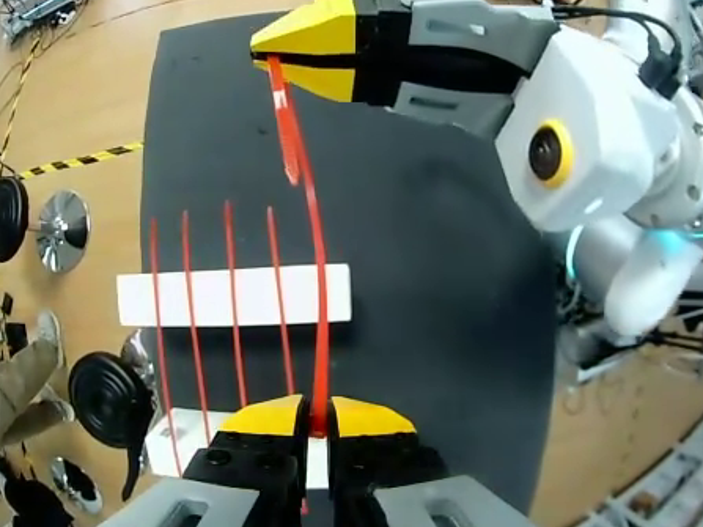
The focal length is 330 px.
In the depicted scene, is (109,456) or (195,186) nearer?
(195,186)

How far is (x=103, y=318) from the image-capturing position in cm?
112.3

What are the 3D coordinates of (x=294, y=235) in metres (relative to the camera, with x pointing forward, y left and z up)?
(0.465, 0.080, 0.040)

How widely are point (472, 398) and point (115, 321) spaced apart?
4.417 ft

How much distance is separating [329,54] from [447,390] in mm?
496

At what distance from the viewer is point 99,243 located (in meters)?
1.127

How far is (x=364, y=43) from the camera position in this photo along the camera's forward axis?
4.49 inches

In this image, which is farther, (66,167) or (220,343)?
(66,167)

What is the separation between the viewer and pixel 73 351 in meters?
1.094

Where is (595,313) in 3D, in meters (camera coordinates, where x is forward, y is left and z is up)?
(1.116, -1.030, -0.215)

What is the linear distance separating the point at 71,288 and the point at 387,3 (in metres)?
1.625

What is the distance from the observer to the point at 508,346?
0.505 m

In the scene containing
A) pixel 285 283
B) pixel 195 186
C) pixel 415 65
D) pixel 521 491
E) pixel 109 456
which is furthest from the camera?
pixel 109 456

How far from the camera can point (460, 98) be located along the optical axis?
14.2cm

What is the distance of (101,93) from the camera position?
3.690 ft

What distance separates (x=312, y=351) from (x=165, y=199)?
12.45 inches

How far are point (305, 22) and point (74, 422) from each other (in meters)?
1.867

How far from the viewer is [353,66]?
0.414 feet

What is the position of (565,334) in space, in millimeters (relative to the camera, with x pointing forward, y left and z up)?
(1091, -842, -278)

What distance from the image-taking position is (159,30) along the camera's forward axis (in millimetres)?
1164

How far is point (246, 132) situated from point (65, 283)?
1.331 m

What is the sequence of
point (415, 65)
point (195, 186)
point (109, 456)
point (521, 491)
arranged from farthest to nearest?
point (109, 456)
point (521, 491)
point (195, 186)
point (415, 65)

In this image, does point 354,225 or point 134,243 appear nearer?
point 354,225
